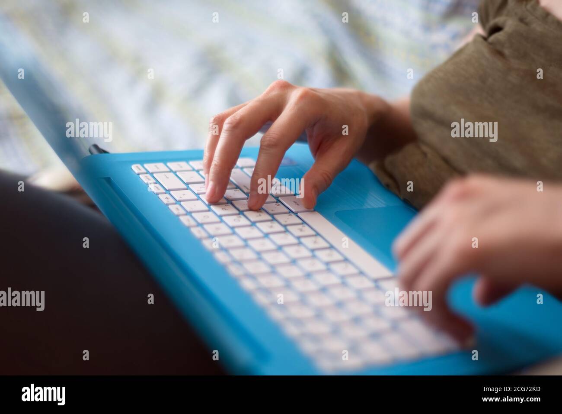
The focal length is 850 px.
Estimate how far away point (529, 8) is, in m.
0.666
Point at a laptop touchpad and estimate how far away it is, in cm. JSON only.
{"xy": [378, 226], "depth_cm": 59.4}
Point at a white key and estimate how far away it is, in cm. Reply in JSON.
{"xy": [346, 252], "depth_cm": 54.4}
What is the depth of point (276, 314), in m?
0.477
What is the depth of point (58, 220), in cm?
73.7
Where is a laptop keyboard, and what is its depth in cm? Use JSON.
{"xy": [298, 270], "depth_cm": 51.8}
